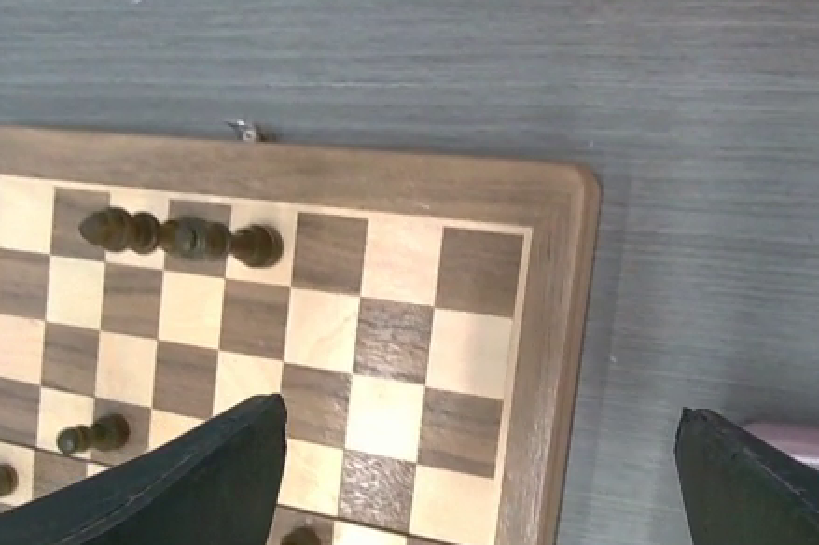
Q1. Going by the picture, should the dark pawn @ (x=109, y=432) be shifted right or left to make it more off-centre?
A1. Left.

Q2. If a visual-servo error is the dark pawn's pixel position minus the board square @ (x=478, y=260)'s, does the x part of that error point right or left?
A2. Left.

